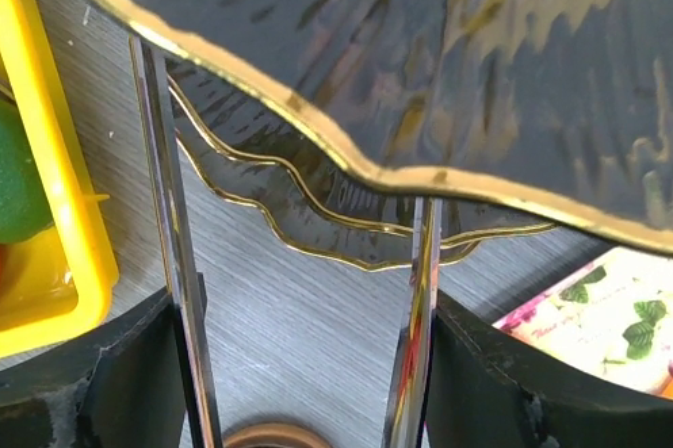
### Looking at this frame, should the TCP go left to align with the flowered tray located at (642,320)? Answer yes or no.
no

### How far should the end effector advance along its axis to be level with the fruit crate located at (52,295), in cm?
8.0 cm

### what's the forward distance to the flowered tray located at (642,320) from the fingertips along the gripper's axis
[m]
0.070 m

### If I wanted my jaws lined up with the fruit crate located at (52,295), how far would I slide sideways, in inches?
5.7 in to the left

